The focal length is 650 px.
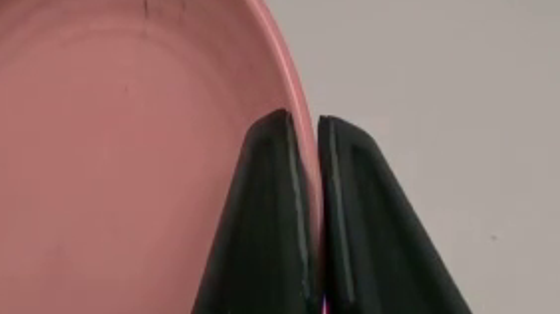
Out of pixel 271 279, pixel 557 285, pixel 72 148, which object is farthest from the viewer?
pixel 557 285

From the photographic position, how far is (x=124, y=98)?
15.8 centimetres

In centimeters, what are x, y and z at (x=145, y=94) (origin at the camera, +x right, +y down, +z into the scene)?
(-3.2, -1.5, 15.4)

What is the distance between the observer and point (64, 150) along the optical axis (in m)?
0.167

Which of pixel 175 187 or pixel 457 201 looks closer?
pixel 175 187

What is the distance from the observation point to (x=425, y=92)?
0.542 m

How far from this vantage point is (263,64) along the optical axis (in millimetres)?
125

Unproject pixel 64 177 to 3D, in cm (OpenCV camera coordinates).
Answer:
(-5.5, 0.5, 16.5)

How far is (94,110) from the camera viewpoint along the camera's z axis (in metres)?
0.163

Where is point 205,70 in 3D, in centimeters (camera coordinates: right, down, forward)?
(-1.7, -1.9, 14.3)

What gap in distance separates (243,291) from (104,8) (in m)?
0.103

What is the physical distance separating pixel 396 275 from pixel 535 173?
410mm

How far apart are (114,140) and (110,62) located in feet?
0.065

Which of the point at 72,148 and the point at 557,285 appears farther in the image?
the point at 557,285

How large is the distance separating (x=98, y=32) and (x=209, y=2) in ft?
0.127

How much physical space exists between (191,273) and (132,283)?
18mm

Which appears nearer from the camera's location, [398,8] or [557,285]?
[557,285]

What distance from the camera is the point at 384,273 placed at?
0.088m

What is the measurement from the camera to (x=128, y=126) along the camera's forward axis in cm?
15.7

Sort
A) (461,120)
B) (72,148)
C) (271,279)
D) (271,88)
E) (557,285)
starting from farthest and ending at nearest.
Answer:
(461,120) > (557,285) > (72,148) > (271,88) > (271,279)

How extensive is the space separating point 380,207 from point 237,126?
0.150ft

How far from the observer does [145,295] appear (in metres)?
0.145

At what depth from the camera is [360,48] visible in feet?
1.955
